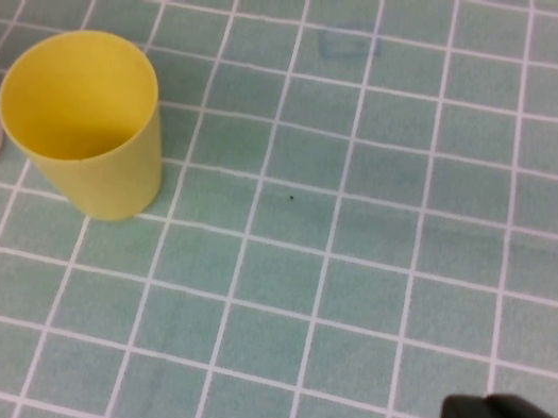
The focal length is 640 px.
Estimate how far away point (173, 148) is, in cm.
40.1
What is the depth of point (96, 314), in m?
0.364
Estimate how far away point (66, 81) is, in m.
0.347
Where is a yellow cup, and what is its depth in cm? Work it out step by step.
Pixel: (79, 96)
Edge pixels: (31, 47), (158, 185)
Size in pixels = sqrt((158 - 31)**2 + (185 - 47)**2) = 188 px
Actual size ~ 9.8 cm
Depth = focal length * actual size / size in pixels = 640 * 9.8 / 188 = 33.4 cm
